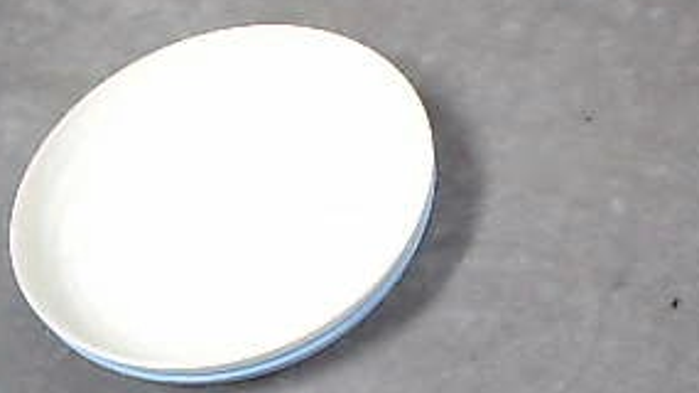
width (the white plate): 7.8 in
